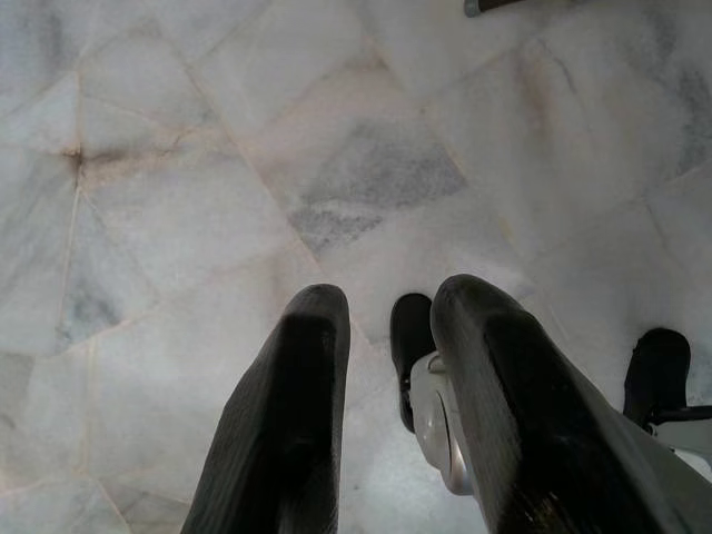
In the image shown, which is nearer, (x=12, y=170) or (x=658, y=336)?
(x=658, y=336)

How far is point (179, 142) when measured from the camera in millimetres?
694

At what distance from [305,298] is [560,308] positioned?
638mm

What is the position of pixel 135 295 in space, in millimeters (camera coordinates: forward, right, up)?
(696, -353, -43)

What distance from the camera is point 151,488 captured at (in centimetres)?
69.0

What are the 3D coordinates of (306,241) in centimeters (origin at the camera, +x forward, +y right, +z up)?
(67.7, -8.4, 3.8)

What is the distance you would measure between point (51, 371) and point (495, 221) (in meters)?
0.723

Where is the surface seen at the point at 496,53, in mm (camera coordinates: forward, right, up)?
(664, 199, 316)

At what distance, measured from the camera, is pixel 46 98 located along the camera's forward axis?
713mm

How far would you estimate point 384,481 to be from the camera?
66.1 cm

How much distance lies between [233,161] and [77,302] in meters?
0.331

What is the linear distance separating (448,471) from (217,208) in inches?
19.94

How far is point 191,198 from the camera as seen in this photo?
2.268 feet

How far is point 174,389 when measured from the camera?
689 mm

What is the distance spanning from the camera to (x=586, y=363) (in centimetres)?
64.9

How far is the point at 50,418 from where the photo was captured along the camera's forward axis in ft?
2.309

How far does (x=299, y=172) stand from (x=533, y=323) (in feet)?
2.085

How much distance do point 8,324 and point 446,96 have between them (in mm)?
771

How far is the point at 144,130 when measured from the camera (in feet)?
2.293
